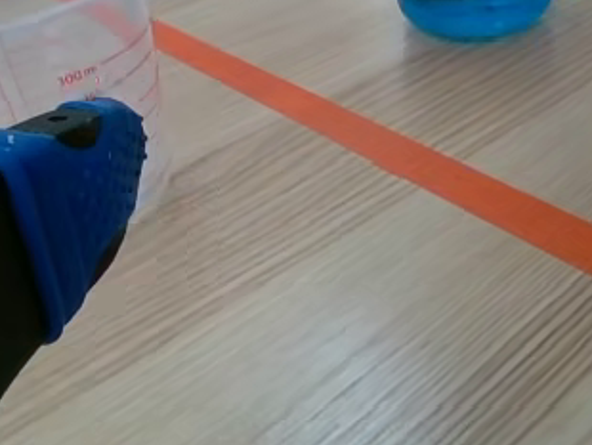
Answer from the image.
measured depth of the spot at (415, 130): 287 millimetres
measured depth of the spot at (302, 239): 244 millimetres
the spot at (23, 373) distance from viewpoint: 216 millimetres
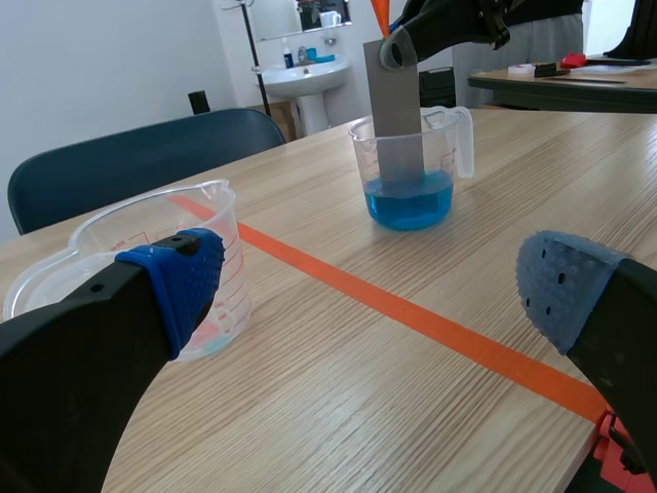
measured depth of the spot at (420, 403): 194 millimetres
measured depth of the spot at (605, 129): 526 millimetres
the spot at (141, 226) distance from viewpoint: 266 millimetres
